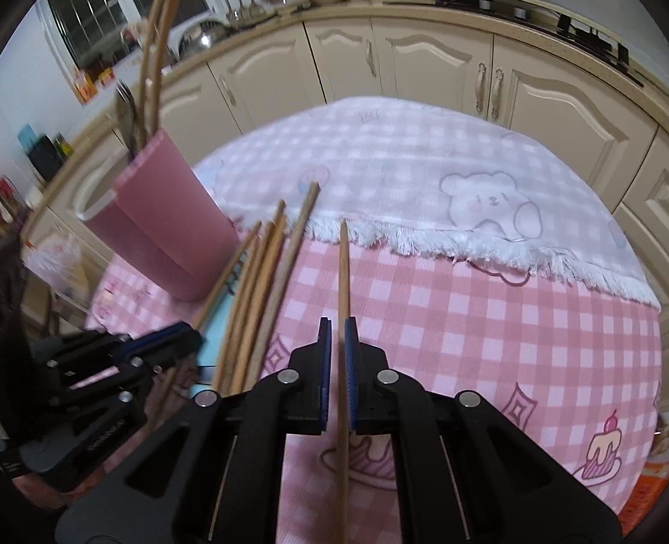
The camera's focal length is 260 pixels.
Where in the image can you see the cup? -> (164, 234)
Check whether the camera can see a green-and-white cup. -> No.
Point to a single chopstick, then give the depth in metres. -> (344, 269), 0.17 m
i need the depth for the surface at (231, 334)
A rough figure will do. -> 0.16 m from the camera.
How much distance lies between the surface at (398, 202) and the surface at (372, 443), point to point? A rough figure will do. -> Just about 0.16 m.
